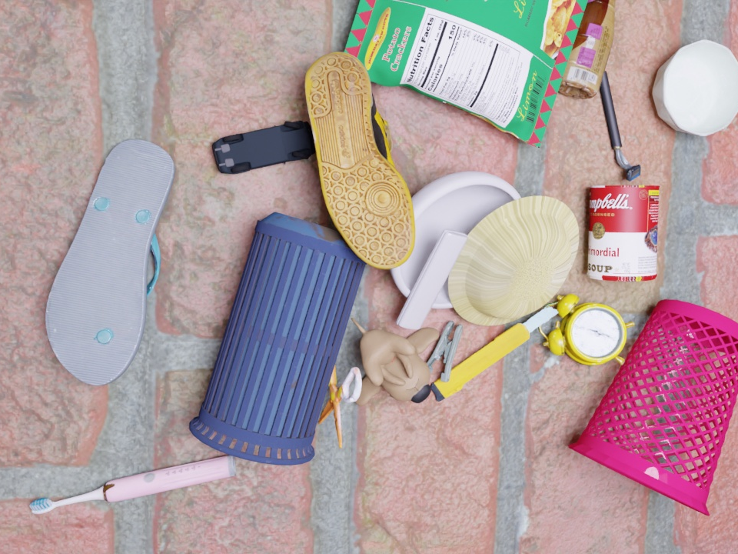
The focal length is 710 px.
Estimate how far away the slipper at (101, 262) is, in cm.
77.0
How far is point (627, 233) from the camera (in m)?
0.85
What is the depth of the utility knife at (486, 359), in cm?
89.6
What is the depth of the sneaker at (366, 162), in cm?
77.1
